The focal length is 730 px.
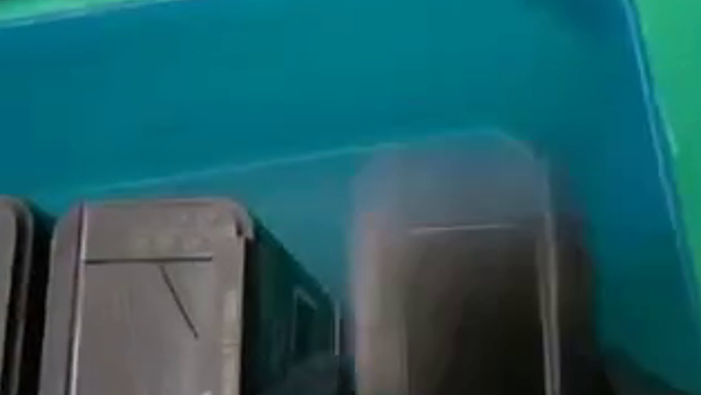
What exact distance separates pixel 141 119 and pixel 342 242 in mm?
57

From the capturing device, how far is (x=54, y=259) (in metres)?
0.106

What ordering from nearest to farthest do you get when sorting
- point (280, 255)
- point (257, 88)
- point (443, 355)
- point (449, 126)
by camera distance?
1. point (443, 355)
2. point (280, 255)
3. point (257, 88)
4. point (449, 126)

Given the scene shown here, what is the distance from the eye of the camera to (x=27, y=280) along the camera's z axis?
0.107 m

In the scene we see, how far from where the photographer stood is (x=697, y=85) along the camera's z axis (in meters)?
0.190

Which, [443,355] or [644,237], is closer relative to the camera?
[443,355]

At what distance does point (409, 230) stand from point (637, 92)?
5.1cm

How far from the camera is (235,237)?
0.103 metres

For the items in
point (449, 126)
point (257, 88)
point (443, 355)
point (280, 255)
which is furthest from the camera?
point (449, 126)

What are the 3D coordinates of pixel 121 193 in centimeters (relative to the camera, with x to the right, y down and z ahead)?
(-6.2, -0.1, 20.2)

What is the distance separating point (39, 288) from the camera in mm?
109

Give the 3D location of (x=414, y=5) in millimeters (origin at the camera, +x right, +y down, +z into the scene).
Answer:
(13, -39, 153)

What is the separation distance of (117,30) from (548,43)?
0.089m

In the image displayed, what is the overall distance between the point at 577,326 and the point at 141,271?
0.200 ft

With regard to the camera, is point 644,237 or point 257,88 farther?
point 257,88

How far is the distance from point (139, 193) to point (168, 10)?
0.072m

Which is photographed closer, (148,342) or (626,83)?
(148,342)

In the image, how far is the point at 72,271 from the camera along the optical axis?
105 mm

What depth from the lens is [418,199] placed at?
4.05 inches

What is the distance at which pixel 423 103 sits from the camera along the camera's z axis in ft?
0.616

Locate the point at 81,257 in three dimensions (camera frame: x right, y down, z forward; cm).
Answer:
(-3.8, 0.9, 10.6)

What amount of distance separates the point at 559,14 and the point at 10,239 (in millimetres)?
109

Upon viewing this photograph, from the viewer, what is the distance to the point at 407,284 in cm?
9.9
